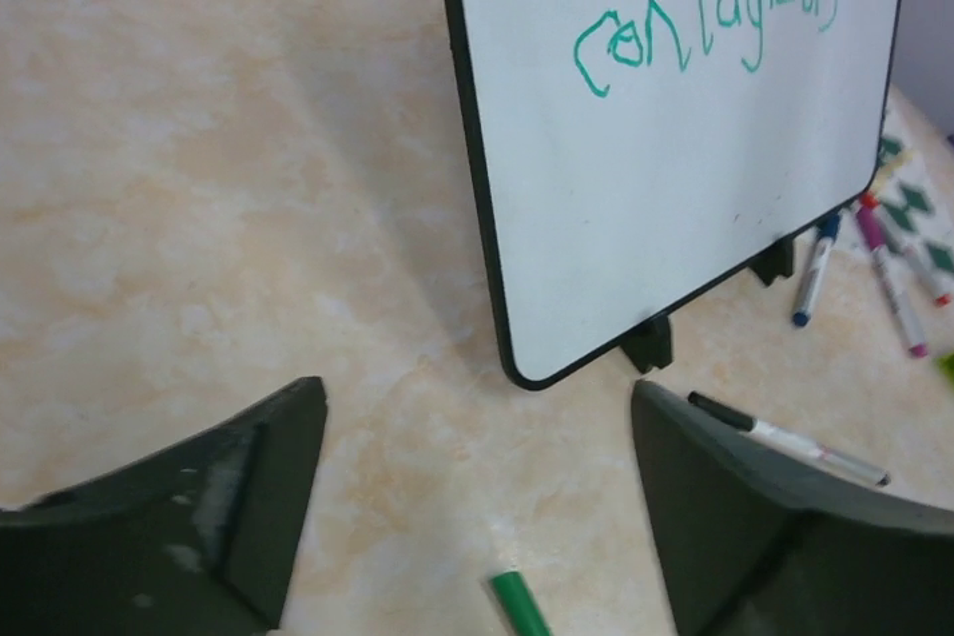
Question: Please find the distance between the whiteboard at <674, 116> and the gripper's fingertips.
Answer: Approx. 22.6 cm.

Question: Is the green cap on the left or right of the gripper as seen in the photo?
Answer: Right.

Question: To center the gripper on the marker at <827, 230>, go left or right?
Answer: Right.

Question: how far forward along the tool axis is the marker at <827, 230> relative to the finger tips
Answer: Approx. 27.6 cm.

